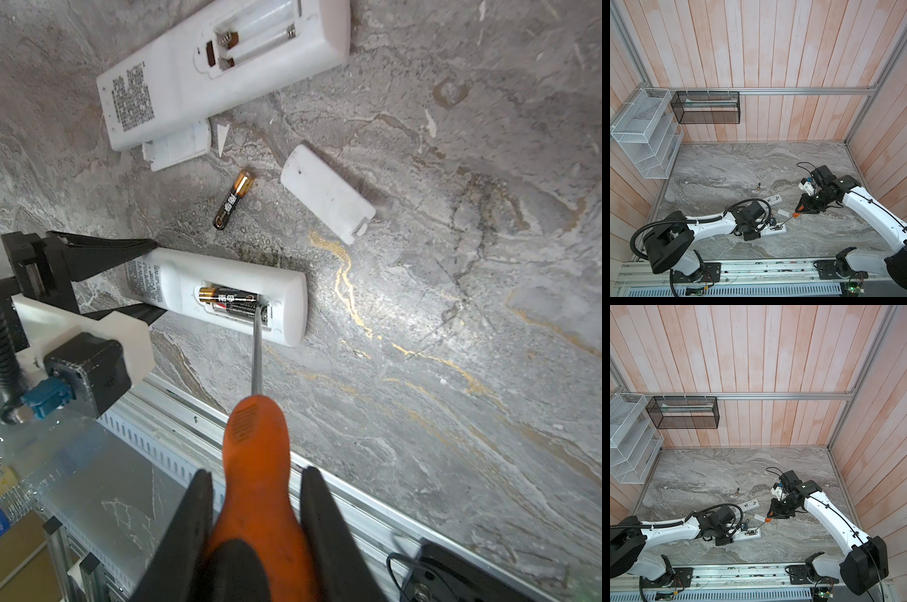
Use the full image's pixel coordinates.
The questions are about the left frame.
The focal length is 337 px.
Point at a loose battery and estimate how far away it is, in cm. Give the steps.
Pixel: (234, 201)
Edge pixels: (217, 229), (250, 171)
Apparent size = sqrt((250 - 217)^2 + (229 - 171)^2) = 67 px
True size ≈ 4.4 cm
Distance = focal length * true size / apparent size = 337 * 4.4 / 67 = 22.1 cm
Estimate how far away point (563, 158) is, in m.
0.144
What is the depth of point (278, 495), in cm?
7.7
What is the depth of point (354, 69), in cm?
17.3
